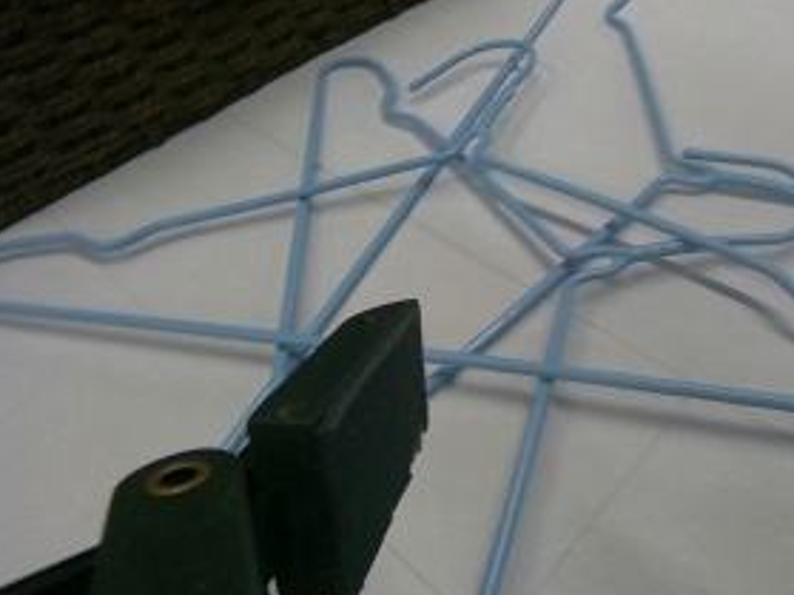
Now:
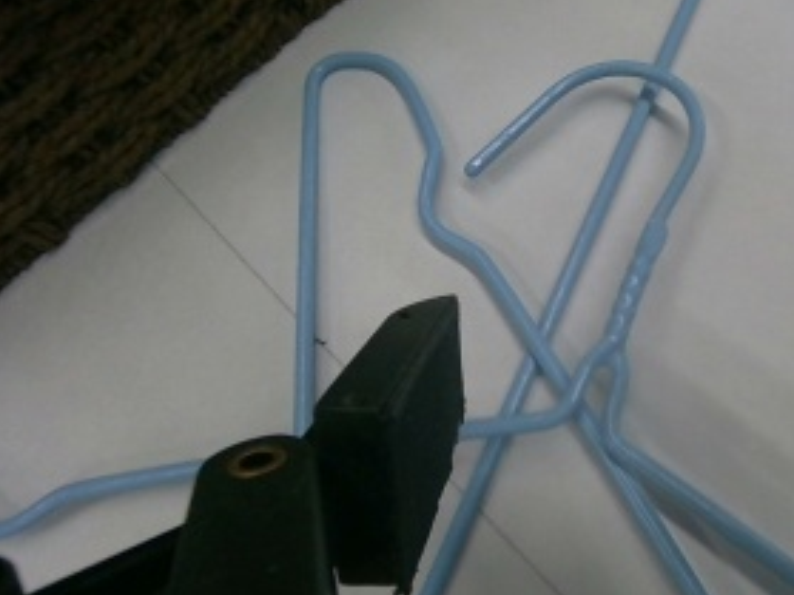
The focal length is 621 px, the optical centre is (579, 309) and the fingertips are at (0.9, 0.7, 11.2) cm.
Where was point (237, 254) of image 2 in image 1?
[272, 139]
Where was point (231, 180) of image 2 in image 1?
[271, 112]
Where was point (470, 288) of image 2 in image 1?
[410, 137]
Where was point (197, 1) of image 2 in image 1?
[264, 22]
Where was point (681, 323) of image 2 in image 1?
[526, 138]
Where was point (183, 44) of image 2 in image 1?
[254, 42]
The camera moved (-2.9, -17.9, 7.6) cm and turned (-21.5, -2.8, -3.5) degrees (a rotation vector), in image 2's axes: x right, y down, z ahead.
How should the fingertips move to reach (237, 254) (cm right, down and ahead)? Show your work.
Match in image 1: (272, 139)
Lens distortion: small
With the camera's turn undone = (272, 139) rotated by (21.5, 2.8, 3.5) degrees = (271, -170)
Parallax in y = -170 - 254 = -424 px
Pixels from centre = -170 - 309 = -479 px
Depth = (focal length × move down - pixels from centre × move ahead) / parallax = (621 × (-17.9) - (-479) × 7.6) / (-424) = (-11115.9 - (-3640.4)) / (-424) = -7475.5 / (-424) = 17.6 cm
Right of the camera = (x - centre x) × depth / focal length = (237 - 579) × 17.6 / 621 = -9.7 cm
Down from the camera = (y - centre y) × depth / focal length = (254 - 309) × 17.6 / 621 = -1.6 cm
Offset = (right, down, depth) - fingertips = (-9.7, -1.6, 17.6) - (0.9, 0.7, 11.2) = (-10.6, -2.3, 6.4) cm
Would the fingertips close on that exact spot? no
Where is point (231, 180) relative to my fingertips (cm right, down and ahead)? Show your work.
Match in image 1: (271, 112)
Lens distortion: small
With the camera's turn undone = (271, 112) rotated by (21.5, 2.8, 3.5) degrees = (265, -209)
Parallax in y = -209 - 180 = -389 px
Pixels from centre = -209 - 309 = -518 px
Depth = (focal length × move down - pixels from centre × move ahead) / parallax = (621 × (-17.9) - (-518) × 7.6) / (-389) = (-11115.9 - (-3936.8)) / (-389) = -7179.1 / (-389) = 18.5 cm
Right of the camera = (x - centre x) × depth / focal length = (231 - 579) × 18.5 / 621 = -10.4 cm
Down from the camera = (y - centre y) × depth / focal length = (180 - 309) × 18.5 / 621 = -3.8 cm
Offset = (right, down, depth) - fingertips = (-10.4, -3.8, 18.5) - (0.9, 0.7, 11.2) = (-11.3, -4.5, 7.3) cm
Would the fingertips close on that exact spot? no
